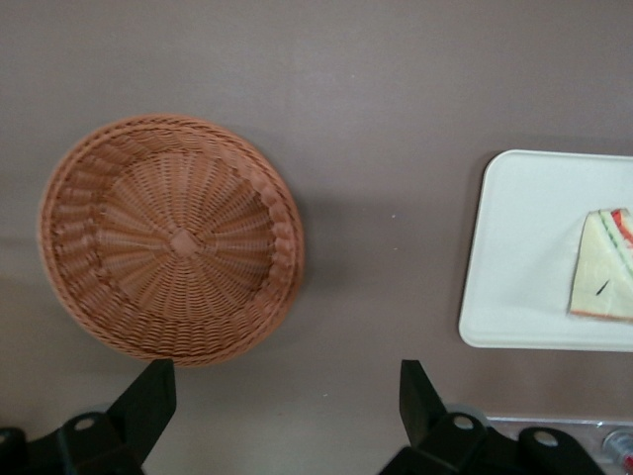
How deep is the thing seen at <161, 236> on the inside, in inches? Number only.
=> 1.7
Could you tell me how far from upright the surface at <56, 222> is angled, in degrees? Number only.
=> 30
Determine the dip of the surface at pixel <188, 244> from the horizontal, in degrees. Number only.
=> 3
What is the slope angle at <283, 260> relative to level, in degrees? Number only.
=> 61
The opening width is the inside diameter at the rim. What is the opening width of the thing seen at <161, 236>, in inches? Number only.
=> 10.8
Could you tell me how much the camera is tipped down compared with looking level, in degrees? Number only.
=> 75
